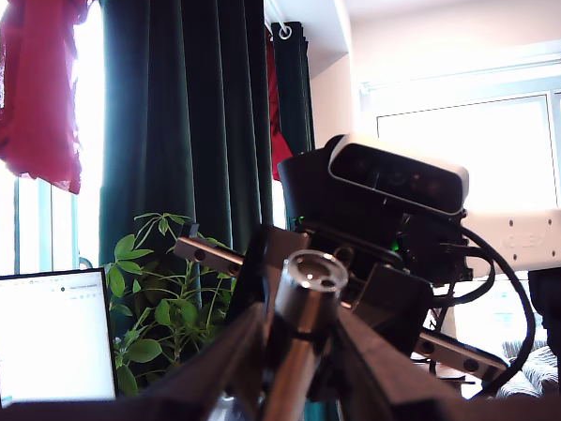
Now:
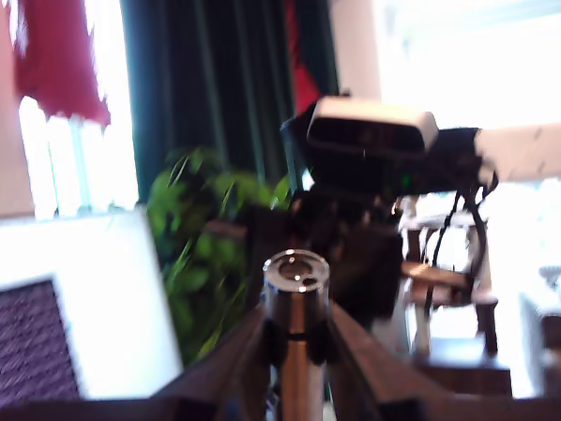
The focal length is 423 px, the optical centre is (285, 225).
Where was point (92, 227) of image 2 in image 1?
[44, 288]
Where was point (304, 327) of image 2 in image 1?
moved
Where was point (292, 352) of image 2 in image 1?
moved
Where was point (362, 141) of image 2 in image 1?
moved
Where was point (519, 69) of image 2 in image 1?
[480, 150]
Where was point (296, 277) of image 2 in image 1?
moved
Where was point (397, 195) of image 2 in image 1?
moved
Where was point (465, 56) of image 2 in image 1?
[431, 135]
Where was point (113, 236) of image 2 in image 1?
[65, 298]
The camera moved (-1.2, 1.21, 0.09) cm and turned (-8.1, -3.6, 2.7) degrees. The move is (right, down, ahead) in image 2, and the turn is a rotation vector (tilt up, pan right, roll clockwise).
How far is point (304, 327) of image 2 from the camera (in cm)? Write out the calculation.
Same point in image 1: it moved, so can't triangulate
Depth by eye ≈ 10.8 cm
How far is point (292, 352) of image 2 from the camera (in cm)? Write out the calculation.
Same point in image 1: it moved, so can't triangulate
Depth by eye ≈ 11.1 cm
